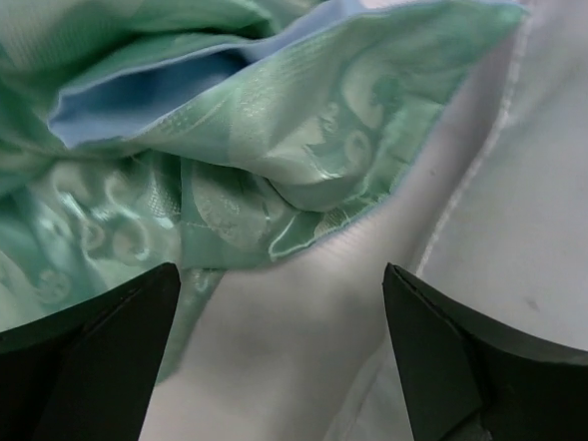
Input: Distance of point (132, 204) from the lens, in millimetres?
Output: Point (132, 204) sits about 228 millimetres away.
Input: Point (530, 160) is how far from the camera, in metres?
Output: 0.161 metres, roughly.
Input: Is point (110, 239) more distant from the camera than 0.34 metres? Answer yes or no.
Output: no
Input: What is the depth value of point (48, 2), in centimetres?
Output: Somewhere near 14.1 centimetres.
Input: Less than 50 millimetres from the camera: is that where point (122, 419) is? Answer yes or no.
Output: no
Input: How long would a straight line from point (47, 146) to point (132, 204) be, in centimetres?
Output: 5.3 centimetres
